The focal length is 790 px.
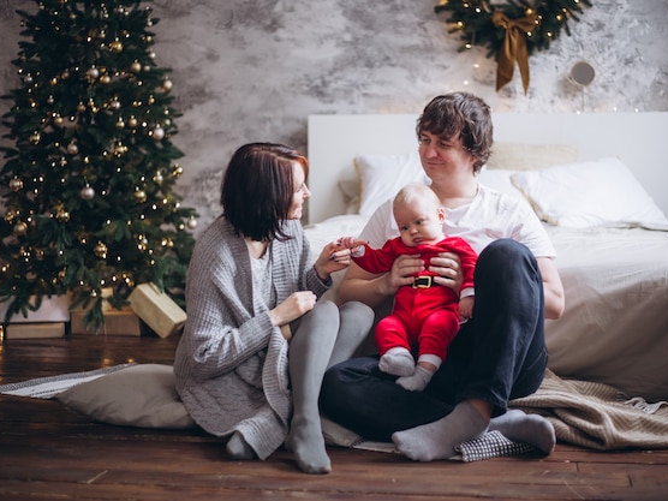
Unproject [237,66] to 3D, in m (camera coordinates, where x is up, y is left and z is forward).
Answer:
(1.06, 0.56, 4.58)

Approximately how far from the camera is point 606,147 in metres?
4.20

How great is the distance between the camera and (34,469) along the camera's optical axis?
5.93 feet

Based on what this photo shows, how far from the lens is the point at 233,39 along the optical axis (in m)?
4.57

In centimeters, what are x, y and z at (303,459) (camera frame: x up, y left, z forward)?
(-47, 7, 177)

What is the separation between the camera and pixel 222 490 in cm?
165

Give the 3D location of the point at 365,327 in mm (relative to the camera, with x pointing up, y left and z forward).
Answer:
(-206, -85, 2118)

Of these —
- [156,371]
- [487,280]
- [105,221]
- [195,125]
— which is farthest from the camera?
[195,125]

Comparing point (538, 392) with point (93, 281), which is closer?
point (538, 392)

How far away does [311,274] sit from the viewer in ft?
7.32

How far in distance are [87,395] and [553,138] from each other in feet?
9.69

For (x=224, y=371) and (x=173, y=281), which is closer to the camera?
(x=224, y=371)

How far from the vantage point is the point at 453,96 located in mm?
2151

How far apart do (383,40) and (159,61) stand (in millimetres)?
1314

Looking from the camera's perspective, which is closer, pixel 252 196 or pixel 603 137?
pixel 252 196

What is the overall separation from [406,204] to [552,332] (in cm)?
70

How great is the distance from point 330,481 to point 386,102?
3074mm

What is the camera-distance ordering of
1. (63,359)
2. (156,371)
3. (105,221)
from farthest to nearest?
(105,221) → (63,359) → (156,371)

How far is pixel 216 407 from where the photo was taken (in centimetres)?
204

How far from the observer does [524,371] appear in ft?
6.31

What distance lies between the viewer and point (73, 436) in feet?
6.82

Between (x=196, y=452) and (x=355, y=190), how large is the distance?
2623 millimetres

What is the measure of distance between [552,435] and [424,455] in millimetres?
301
